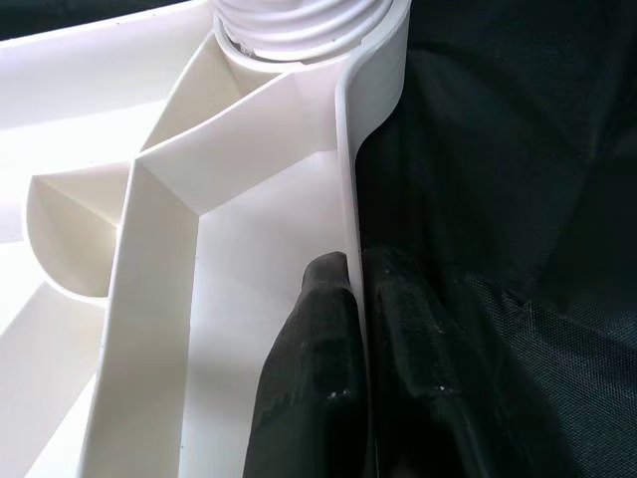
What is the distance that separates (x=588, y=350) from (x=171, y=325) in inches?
4.53

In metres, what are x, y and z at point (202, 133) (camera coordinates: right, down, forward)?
(-0.037, -0.033, 0.126)

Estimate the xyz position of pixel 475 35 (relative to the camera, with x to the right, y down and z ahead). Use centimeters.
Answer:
(5.8, -7.7, 15.3)

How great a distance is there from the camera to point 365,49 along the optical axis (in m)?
0.105

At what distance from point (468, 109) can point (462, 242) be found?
51mm

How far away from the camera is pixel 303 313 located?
6.8 cm

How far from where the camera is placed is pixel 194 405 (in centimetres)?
11.6

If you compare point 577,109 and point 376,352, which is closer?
point 376,352

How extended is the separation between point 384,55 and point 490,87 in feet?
0.175

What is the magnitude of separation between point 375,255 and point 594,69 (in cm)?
11.4

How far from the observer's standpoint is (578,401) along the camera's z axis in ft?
0.311

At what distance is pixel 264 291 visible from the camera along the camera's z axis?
0.131 metres

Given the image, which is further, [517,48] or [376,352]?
[517,48]

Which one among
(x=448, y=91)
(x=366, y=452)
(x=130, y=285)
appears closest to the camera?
(x=366, y=452)

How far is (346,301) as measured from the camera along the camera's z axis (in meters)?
0.069

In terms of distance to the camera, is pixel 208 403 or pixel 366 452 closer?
pixel 366 452

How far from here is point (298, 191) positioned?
144mm

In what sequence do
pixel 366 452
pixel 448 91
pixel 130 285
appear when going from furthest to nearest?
pixel 448 91 > pixel 130 285 > pixel 366 452

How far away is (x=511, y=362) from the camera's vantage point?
103mm

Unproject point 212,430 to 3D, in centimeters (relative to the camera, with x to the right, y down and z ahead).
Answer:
(-2.9, 5.1, 10.7)

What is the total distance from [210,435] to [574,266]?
10.8cm

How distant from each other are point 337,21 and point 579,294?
9.5 cm

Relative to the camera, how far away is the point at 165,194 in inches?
5.45
